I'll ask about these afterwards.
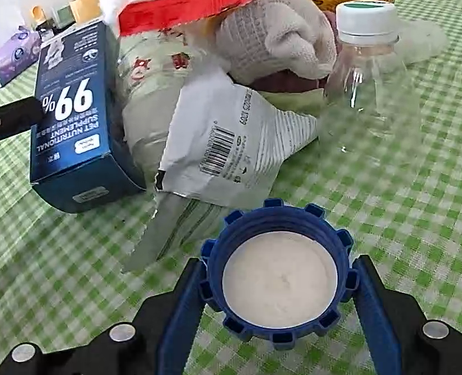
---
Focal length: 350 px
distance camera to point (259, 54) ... 199 mm
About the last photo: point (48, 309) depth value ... 187 mm
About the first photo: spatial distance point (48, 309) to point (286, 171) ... 176 mm
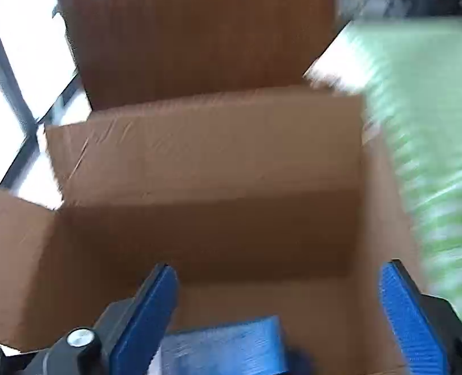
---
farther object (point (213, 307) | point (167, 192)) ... point (213, 307)
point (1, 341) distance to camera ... 229 mm
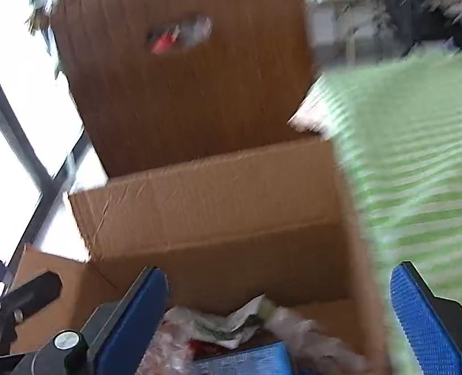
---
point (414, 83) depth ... 330 mm
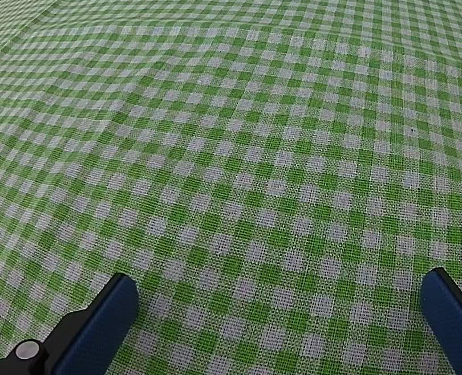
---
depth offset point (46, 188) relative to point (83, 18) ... -101 mm
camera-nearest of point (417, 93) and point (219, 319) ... point (219, 319)
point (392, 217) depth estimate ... 127 mm
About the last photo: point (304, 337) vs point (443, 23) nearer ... point (304, 337)
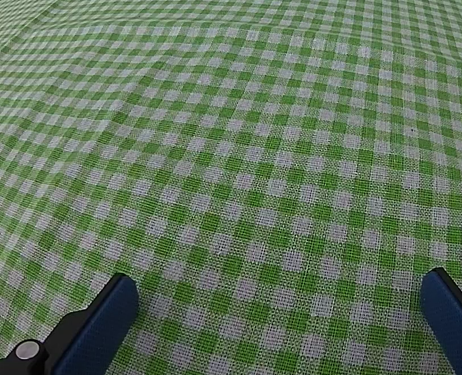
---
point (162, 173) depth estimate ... 154 mm
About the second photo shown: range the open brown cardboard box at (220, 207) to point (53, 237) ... 170 mm
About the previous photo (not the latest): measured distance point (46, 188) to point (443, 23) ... 278 mm
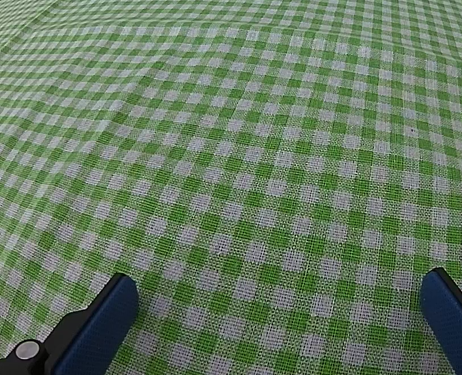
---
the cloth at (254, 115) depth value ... 167 mm
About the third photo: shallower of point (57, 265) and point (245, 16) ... point (57, 265)
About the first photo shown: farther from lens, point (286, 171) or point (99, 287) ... point (286, 171)
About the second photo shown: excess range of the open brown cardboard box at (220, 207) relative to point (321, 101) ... 56 mm
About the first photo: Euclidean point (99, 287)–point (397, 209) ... 176 mm
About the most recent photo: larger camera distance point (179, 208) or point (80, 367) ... point (179, 208)
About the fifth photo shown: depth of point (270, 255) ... 126 mm
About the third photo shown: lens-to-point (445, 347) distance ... 65 mm
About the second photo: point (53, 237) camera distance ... 315 mm
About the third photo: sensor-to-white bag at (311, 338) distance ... 375 mm
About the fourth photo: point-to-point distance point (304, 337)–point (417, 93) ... 137 mm
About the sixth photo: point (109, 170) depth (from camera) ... 159 mm
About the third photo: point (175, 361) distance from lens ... 383 mm
